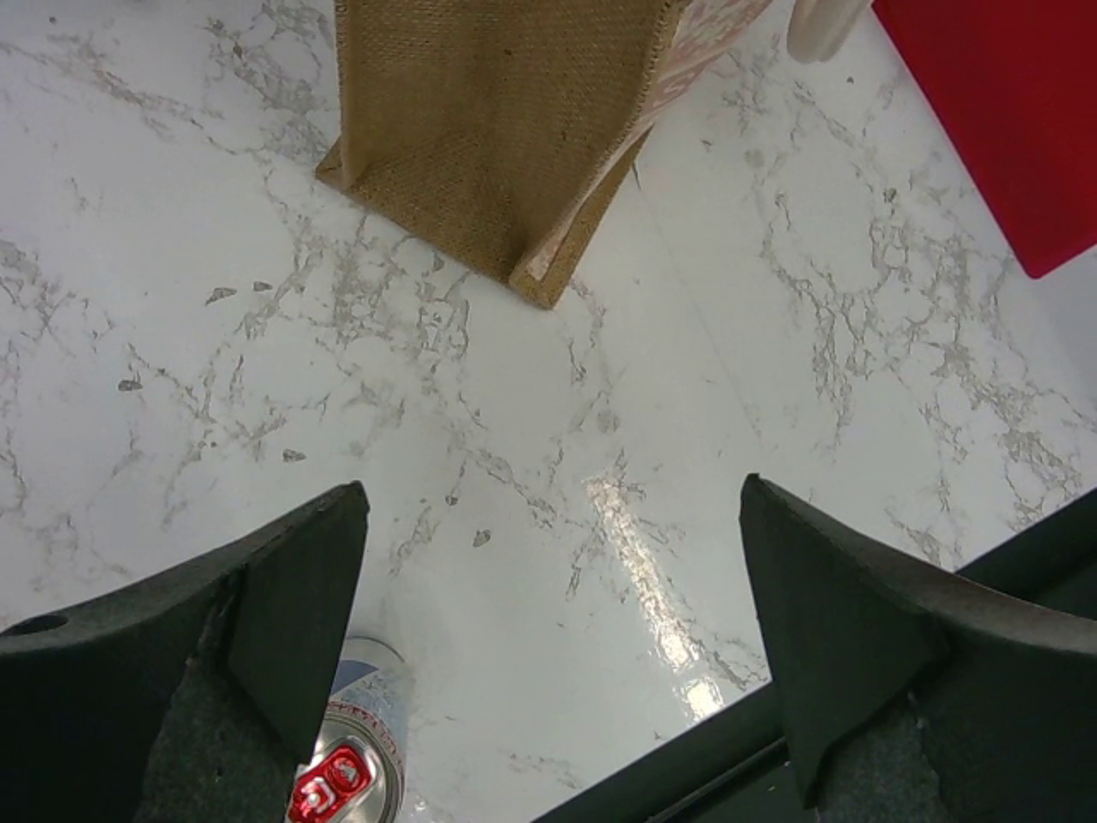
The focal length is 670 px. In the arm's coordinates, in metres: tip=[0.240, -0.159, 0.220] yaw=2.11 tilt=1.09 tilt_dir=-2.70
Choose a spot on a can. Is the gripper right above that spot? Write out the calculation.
Can: at (352, 779)
Spot straight below the gripper: (481, 529)
Error right in the image ≈ -0.048 m
Error up in the image ≈ -0.078 m
Image right, in the arm's axes = (cos(yaw), sin(yaw)) = (cos(2.11), sin(2.11)) = (-0.513, 0.858)
Image up, in the arm's axes = (-sin(yaw), cos(yaw)) = (-0.858, -0.513)
Move = error right × image right + error up × image up = -0.048 × (-0.513, 0.858) + (-0.078) × (-0.858, -0.513) = (0.092, -0.001) m
New position = tip + move = (0.240, -0.159) + (0.092, -0.001) = (0.332, -0.160) m
Length of the move = √(0.092² + (-0.001)²) = 0.092 m
Lined up (within 0.02 m)? 0.092 ≥ 0.02, so no
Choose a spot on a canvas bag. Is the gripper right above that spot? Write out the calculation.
Canvas bag: at (501, 115)
Spot straight below the gripper: (481, 529)
Error right in the image ≈ -0.002 m
Error up in the image ≈ 0.174 m
Image right, in the arm's axes = (cos(yaw), sin(yaw)) = (cos(2.11), sin(2.11)) = (-0.513, 0.858)
Image up, in the arm's axes = (-sin(yaw), cos(yaw)) = (-0.858, -0.513)
Move = error right × image right + error up × image up = -0.002 × (-0.513, 0.858) + 0.174 × (-0.858, -0.513) = (-0.148, -0.091) m
New position = tip + move = (0.240, -0.159) + (-0.148, -0.091) = (0.092, -0.250) m
Length of the move = √((-0.148)² + (-0.091)²) = 0.174 m
Lined up (within 0.02 m)? 0.174 ≥ 0.02, so no
